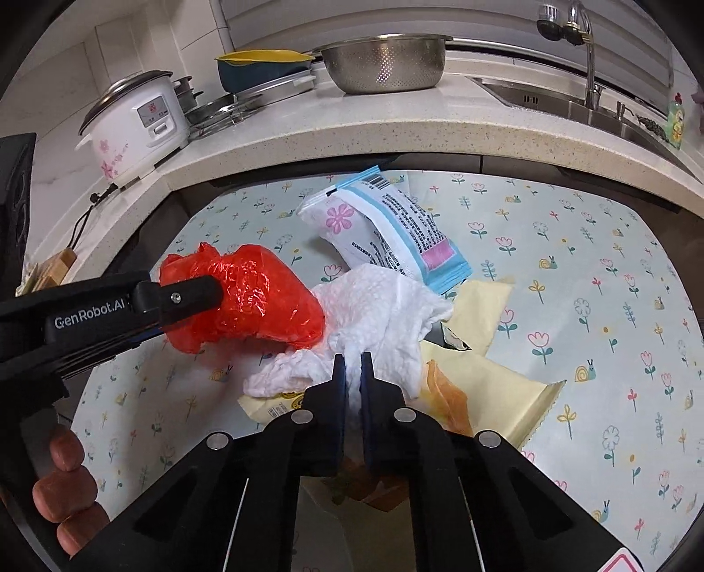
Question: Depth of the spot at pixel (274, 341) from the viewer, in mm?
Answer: About 191 mm.

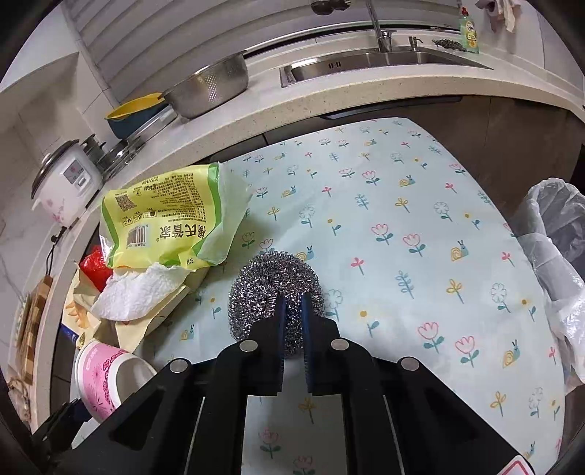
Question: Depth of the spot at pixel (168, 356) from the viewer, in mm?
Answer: About 184 mm.

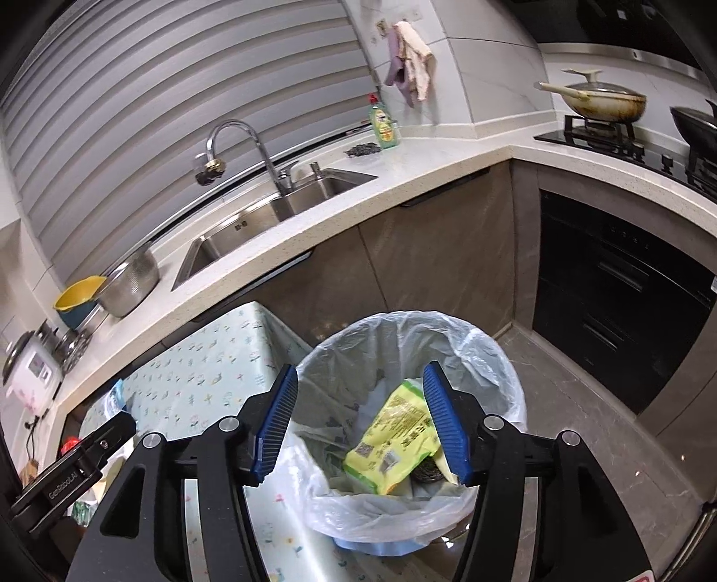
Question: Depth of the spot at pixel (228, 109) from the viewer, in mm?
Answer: About 769 mm.

